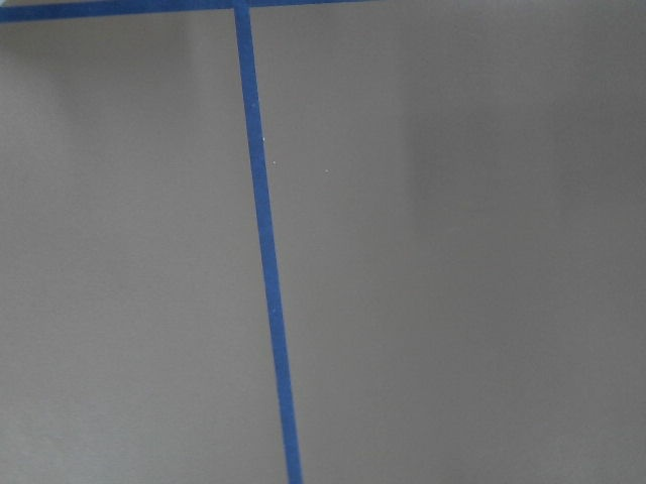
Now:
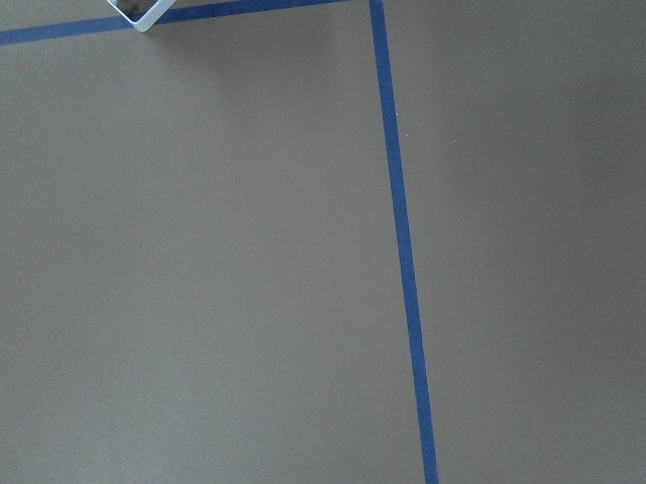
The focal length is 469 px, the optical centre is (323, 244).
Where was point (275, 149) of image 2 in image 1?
[124, 172]
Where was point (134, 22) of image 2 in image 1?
out of view
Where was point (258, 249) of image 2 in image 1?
[105, 285]
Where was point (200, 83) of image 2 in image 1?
[36, 93]
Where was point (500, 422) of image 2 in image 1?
[371, 470]
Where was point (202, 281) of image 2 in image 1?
[37, 321]
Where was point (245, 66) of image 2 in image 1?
[90, 76]
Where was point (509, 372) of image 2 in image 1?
[382, 416]
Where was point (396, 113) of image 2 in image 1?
[263, 137]
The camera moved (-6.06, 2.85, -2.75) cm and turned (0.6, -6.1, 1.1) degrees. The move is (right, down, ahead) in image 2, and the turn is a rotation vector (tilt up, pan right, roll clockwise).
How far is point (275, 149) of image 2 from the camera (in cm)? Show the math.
In image 1: (124, 172)
Lens distortion: small
With the camera's turn undone = (124, 172) rotated by (-0.6, 6.1, -1.1) degrees = (180, 183)
Disparity in x = 180 - 275 = -95 px
Pixels from centre = 180 - 323 = -143 px
Depth = (focal length · move right - pixels from centre · move ahead) / disparity = (469 · (-6.06) - (-143) · (-2.75)) / (-95) = (-2842.14 - 393.25) / (-95) = -3235.39 / (-95) = 34.1 cm
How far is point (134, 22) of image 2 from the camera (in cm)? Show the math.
In image 1: out of view, so can't triangulate
Depth by eye ≈ 32.4 cm
